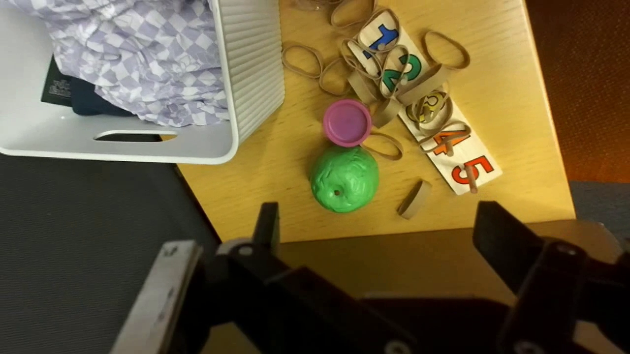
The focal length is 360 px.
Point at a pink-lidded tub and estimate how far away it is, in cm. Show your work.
Pixel: (347, 123)
Endpoints: (323, 123), (371, 123)
Span in the image = 371 − 323 = 48 px
True span ≈ 5.0 cm
Depth = focal length × true span / span in the image = 360 × 5.0 / 48 = 37.5 cm
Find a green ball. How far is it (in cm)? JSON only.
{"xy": [344, 179], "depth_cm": 38.8}
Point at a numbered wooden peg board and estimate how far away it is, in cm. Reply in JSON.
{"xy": [461, 158], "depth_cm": 40.9}
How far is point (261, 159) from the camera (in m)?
0.485
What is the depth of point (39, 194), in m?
0.399
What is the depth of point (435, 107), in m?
0.391
